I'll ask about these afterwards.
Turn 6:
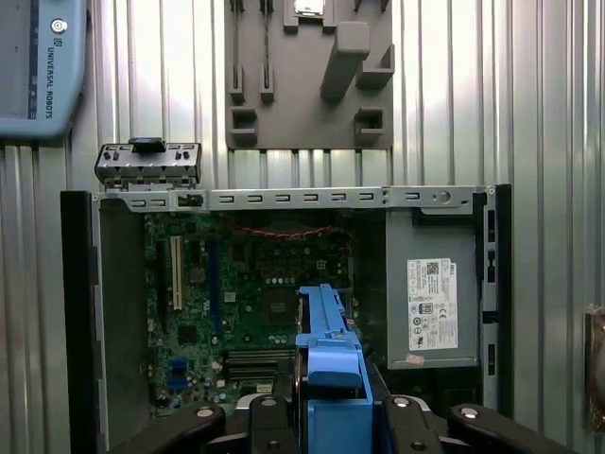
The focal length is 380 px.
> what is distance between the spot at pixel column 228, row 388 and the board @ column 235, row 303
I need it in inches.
4.1
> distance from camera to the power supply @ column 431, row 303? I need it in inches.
12.5
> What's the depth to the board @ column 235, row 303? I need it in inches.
17.7
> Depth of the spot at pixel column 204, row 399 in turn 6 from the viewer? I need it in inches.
17.7
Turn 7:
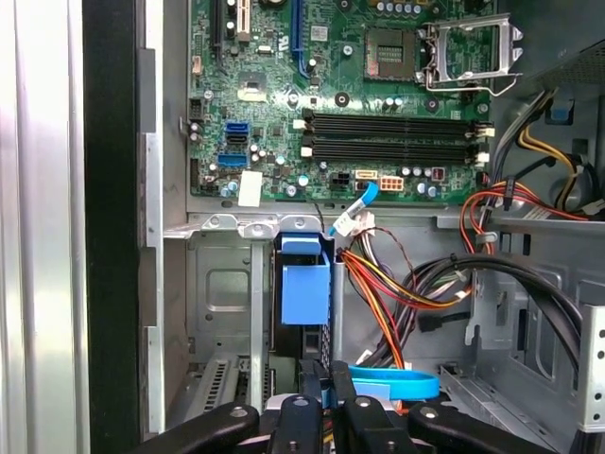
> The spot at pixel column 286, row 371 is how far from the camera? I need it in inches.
6.8
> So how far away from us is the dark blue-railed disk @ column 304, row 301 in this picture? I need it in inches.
6.5
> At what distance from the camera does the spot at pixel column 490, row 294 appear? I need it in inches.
11.0
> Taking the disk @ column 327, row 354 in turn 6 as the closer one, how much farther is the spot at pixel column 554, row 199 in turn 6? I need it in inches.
14.1
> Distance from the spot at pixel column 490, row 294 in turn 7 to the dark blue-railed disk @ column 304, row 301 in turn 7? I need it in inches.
7.1
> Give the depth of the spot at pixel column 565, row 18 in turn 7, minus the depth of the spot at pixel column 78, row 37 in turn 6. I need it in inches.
-6.8
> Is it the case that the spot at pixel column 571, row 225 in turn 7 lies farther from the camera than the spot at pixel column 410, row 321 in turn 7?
no
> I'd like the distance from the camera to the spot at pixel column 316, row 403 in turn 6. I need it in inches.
4.6
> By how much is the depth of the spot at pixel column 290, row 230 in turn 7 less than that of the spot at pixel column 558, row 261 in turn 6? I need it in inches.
12.6
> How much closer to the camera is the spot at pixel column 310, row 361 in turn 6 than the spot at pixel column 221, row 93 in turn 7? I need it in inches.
6.8
